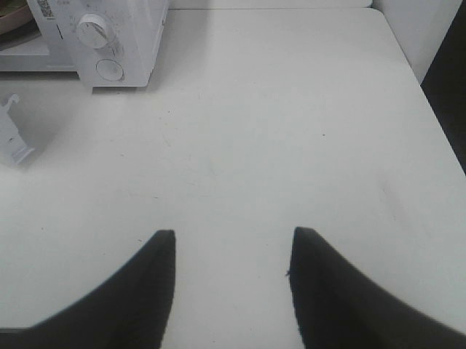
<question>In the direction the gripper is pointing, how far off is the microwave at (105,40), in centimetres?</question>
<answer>36.8 cm.</answer>
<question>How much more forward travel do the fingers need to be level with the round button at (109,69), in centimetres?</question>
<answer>41.2 cm.</answer>
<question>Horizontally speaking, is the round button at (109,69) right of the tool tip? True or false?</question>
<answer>False.</answer>
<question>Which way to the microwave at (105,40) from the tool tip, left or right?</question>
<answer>Left.</answer>
